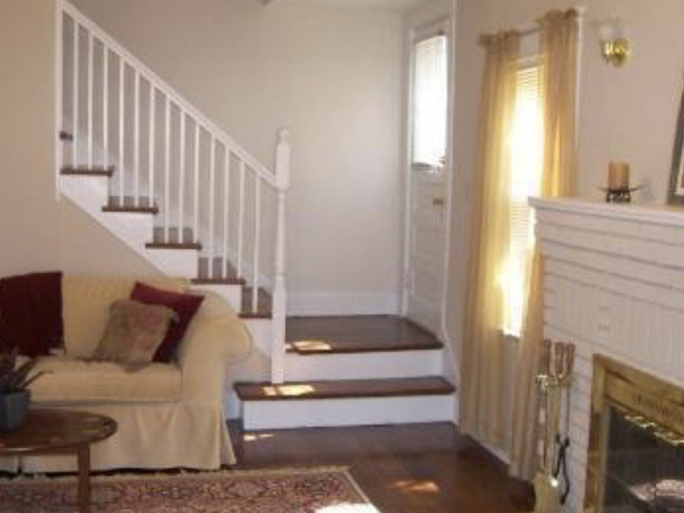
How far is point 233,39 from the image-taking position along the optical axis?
644cm

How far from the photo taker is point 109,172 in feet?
17.8

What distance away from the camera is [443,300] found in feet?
19.6

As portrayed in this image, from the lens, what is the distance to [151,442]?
4.55 metres

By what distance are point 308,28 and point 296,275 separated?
1.84 m

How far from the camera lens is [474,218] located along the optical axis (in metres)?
5.03

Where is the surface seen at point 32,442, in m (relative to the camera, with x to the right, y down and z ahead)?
(-1.24, 0.74, 3.65)

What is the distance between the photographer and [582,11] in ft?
13.7

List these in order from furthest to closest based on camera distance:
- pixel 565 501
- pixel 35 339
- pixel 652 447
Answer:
pixel 35 339, pixel 565 501, pixel 652 447

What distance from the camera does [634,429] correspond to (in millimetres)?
3410

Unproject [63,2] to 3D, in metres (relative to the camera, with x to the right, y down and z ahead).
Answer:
(-1.60, -1.46, 5.23)

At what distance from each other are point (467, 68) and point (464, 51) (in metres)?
0.13

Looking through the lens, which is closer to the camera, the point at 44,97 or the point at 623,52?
the point at 623,52

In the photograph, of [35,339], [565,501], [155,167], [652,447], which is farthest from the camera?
[155,167]

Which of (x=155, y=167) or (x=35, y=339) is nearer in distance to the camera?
(x=35, y=339)

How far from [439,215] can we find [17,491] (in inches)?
128

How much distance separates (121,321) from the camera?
478 cm

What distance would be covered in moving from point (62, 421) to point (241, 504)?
89 cm

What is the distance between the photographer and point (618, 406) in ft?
11.4

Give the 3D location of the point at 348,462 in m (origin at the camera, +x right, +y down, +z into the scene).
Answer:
(0.03, 1.07, 4.81)

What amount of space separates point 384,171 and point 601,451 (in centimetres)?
376

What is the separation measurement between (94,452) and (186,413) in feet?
1.59

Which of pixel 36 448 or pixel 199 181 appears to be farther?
pixel 199 181
